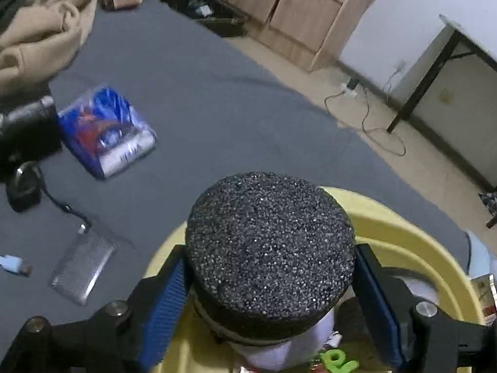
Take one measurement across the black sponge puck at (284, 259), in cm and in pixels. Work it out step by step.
Real span ≈ 5.9 cm
Opposite edges: (184, 244), (353, 270)
Span in the image = √((353 − 184)² + (270 − 244)²) = 171 px
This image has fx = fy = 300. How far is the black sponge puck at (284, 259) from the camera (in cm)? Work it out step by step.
Distance from the camera = focal length × real span ÷ span in the image = 300 × 5.9 ÷ 171 = 10.4 cm
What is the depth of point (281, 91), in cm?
34.2
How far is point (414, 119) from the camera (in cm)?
181.0
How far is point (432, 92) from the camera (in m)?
1.687
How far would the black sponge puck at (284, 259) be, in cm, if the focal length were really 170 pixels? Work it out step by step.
Distance from the camera = focal length × real span ÷ span in the image = 170 × 5.9 ÷ 171 = 5.9 cm
